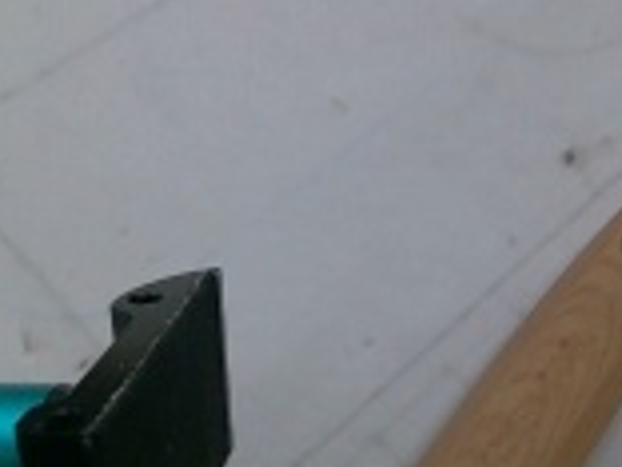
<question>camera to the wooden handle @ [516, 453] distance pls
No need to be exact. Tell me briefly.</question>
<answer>About 14 cm.</answer>
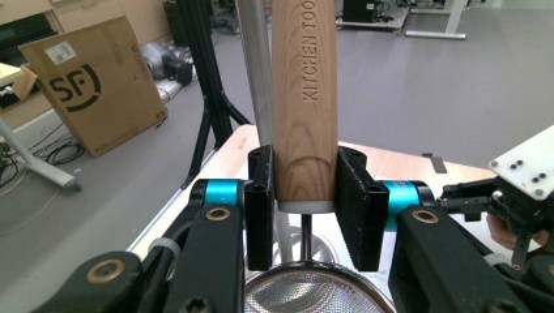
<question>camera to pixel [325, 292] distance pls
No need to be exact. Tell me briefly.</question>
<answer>About 8 cm.</answer>
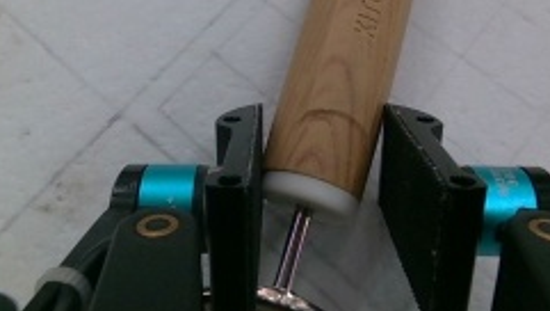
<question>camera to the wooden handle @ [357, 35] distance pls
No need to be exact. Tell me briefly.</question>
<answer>About 9 cm.</answer>
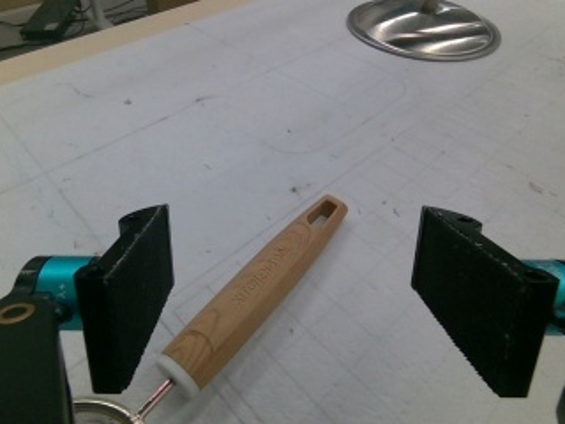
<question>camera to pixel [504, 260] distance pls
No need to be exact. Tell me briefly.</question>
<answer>About 8 cm.</answer>
